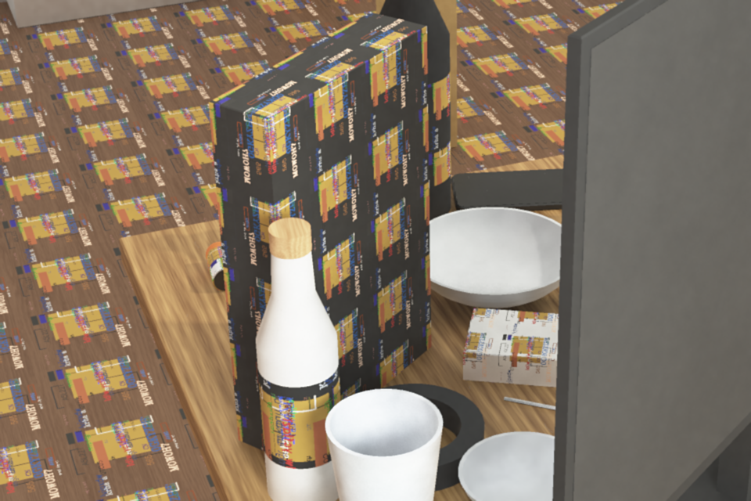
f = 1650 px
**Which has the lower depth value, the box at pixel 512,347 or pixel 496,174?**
The box at pixel 512,347, it seems.

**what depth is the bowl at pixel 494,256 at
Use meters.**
The depth is 1.57 m.

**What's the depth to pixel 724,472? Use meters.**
1.23 m from the camera.

